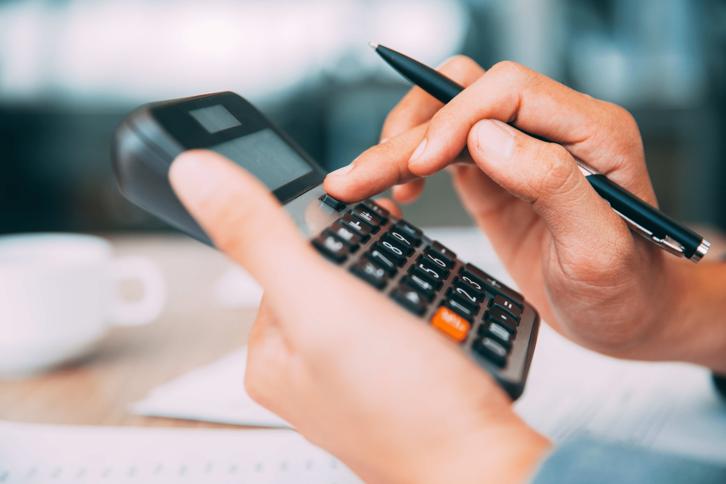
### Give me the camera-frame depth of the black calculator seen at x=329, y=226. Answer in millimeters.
approx. 224 mm

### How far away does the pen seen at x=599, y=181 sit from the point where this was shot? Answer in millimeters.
approx. 264 mm

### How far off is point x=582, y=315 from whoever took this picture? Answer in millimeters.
approx. 282 mm

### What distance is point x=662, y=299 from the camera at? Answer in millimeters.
approx. 285 mm

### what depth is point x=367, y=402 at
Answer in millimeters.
approx. 185 mm

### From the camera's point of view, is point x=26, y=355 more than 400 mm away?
no

